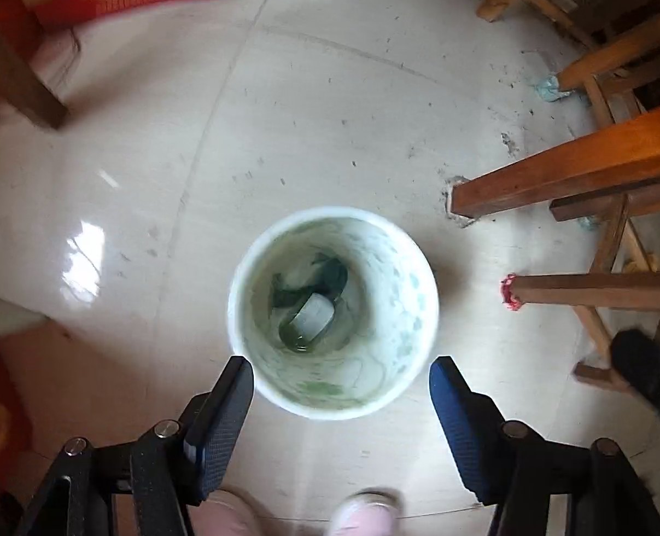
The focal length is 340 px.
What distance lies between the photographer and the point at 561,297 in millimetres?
403

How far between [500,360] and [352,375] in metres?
0.328

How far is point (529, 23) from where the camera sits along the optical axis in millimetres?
593

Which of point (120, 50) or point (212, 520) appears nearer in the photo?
point (212, 520)

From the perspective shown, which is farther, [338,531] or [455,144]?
[455,144]

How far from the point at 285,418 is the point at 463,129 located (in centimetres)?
54.0

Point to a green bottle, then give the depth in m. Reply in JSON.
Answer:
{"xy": [309, 317], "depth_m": 0.403}

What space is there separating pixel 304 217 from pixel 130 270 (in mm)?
279

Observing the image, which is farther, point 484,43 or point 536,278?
point 484,43

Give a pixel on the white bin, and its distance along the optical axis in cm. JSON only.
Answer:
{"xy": [426, 276], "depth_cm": 29.0}

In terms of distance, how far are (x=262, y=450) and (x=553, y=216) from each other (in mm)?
665

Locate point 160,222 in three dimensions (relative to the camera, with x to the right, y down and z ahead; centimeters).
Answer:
(-22.5, -6.2, 40.3)

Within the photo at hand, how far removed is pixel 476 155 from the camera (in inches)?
20.35

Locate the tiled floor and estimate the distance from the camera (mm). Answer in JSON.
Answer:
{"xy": [342, 106], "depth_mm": 466}

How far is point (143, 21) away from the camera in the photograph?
0.394 m

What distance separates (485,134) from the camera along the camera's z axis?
524mm

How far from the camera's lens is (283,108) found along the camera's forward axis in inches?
17.56

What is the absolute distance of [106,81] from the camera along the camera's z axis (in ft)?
1.256

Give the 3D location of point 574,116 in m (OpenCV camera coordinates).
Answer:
(0.597, -0.381, 0.600)

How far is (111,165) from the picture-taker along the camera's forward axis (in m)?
0.387
